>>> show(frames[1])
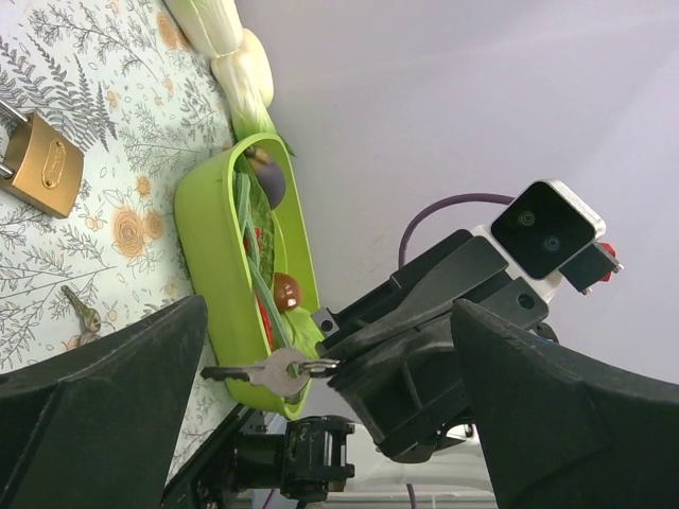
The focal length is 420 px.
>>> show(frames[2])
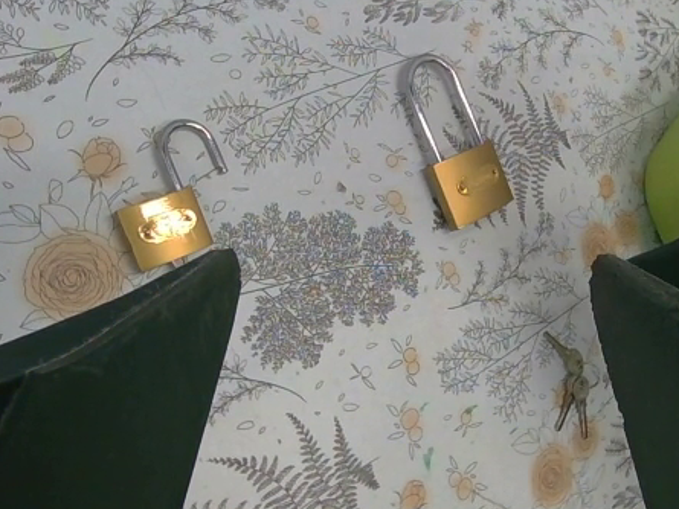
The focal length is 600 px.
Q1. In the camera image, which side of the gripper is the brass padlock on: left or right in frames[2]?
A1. right

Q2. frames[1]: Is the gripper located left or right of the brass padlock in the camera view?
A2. right

